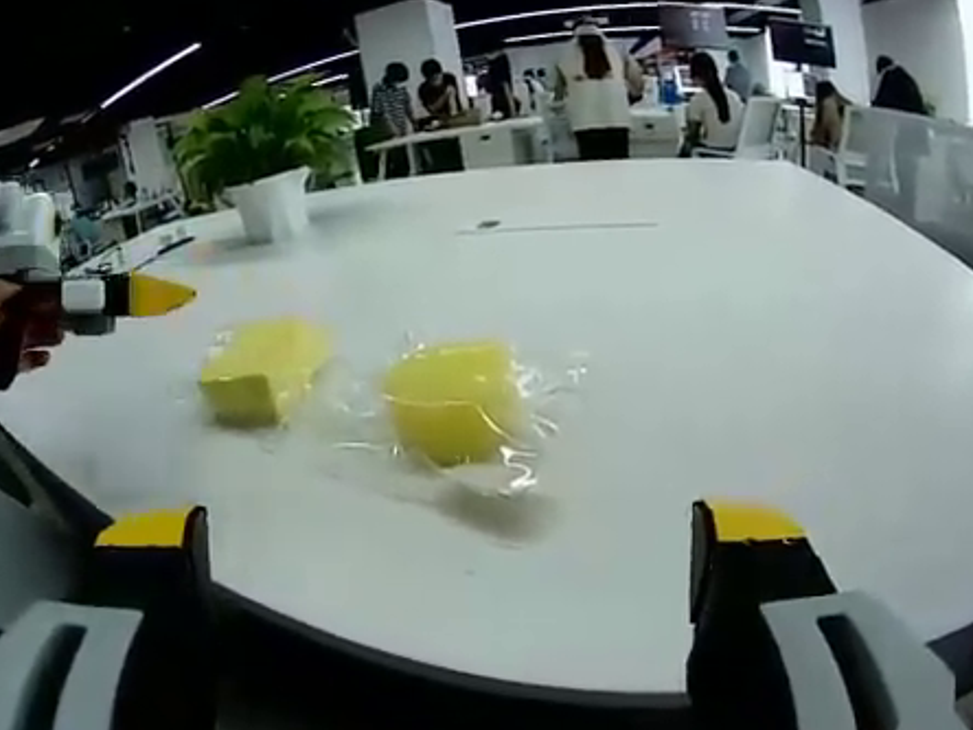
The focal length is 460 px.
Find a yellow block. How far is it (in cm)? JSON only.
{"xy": [454, 397], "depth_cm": 25.1}
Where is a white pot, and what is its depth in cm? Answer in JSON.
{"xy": [268, 204], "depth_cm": 82.2}
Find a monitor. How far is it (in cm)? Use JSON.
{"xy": [800, 42], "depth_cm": 218.9}
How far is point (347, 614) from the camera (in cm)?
16.9
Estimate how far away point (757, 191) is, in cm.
67.4
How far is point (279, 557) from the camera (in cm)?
20.2
